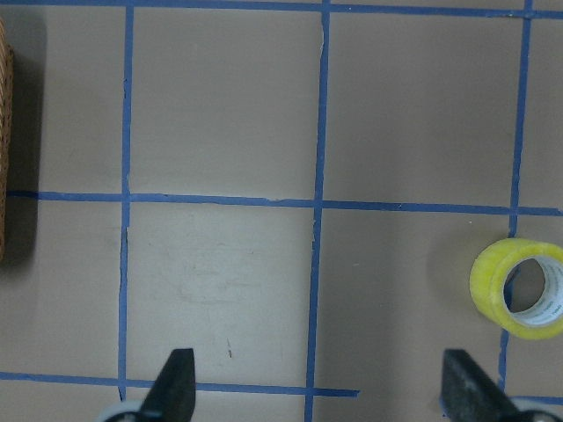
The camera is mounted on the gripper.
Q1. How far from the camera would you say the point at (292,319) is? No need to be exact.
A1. ~51 cm

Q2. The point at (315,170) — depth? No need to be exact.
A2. ~50 cm

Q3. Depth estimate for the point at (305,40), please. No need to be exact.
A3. ~49 cm

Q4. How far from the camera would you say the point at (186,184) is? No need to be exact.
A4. ~51 cm

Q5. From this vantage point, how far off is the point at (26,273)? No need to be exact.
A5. ~52 cm

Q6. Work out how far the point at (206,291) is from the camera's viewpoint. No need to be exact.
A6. ~51 cm

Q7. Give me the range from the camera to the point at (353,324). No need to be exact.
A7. ~51 cm

